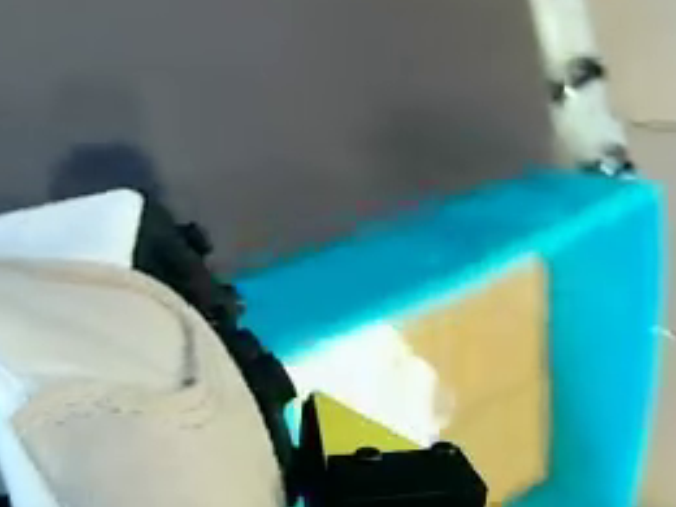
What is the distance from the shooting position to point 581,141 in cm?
155.2

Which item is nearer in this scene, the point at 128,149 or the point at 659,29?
the point at 128,149

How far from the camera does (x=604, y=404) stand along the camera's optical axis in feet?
1.51

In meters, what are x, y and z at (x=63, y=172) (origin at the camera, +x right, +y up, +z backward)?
(-0.171, 0.048, -0.310)

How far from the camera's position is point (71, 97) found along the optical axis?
0.30m

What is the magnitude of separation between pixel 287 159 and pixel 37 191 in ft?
0.56

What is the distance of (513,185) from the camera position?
1.426ft

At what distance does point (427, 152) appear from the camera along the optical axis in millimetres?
420

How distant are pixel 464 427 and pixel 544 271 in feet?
0.54

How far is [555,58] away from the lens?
145.7cm

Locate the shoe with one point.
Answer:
(53,443)

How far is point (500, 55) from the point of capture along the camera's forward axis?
435mm

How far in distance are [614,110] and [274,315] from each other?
1.51 meters

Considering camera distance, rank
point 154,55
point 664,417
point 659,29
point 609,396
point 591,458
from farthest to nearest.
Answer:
point 664,417, point 659,29, point 591,458, point 609,396, point 154,55

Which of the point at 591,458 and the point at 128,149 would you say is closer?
the point at 128,149

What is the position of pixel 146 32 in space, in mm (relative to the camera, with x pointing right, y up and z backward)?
(-120, 140, -313)

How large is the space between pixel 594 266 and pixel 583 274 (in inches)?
0.67

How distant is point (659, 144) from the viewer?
139.3cm
